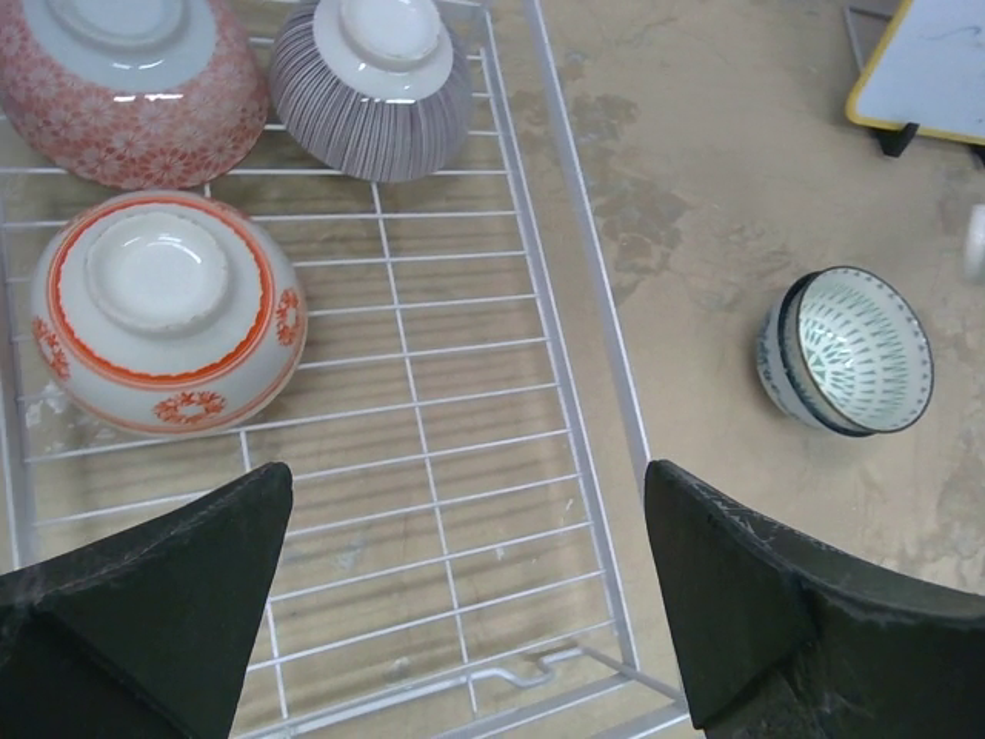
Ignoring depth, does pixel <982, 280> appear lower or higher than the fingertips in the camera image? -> higher
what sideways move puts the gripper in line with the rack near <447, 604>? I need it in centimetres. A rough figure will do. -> left: 2 cm
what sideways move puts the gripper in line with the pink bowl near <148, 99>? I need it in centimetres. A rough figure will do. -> left: 14 cm
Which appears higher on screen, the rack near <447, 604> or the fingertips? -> the fingertips
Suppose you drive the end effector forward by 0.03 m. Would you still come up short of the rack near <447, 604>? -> yes
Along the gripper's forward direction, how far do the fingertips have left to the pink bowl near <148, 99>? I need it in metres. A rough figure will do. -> about 0.18 m
